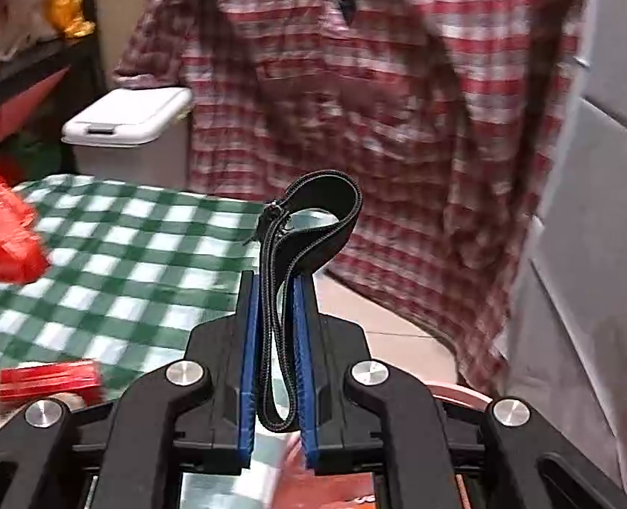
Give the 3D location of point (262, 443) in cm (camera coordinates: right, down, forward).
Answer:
(-3.7, 15.0, 33.8)

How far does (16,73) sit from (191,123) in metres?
0.373

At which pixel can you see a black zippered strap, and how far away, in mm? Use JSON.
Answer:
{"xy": [290, 268], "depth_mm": 123}

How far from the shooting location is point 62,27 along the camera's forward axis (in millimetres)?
763

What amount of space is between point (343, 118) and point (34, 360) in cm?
58.8

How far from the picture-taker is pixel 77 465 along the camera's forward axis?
0.214 feet

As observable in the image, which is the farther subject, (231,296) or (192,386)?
(231,296)

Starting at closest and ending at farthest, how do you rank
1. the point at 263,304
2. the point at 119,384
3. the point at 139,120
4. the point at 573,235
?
the point at 263,304
the point at 119,384
the point at 573,235
the point at 139,120

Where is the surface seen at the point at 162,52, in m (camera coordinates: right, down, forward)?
(-0.300, -0.398, 0.815)

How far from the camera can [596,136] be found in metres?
0.359

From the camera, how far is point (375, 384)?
0.081m

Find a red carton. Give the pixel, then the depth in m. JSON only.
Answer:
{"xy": [44, 380], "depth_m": 0.328}

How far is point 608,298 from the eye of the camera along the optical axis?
1.065ft

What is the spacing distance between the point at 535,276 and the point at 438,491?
18.94 inches

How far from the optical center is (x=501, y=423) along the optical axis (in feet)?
0.228

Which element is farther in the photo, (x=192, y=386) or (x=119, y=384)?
(x=119, y=384)

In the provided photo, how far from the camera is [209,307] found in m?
0.451

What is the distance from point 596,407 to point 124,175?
76.9 centimetres

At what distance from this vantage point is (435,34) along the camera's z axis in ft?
1.613
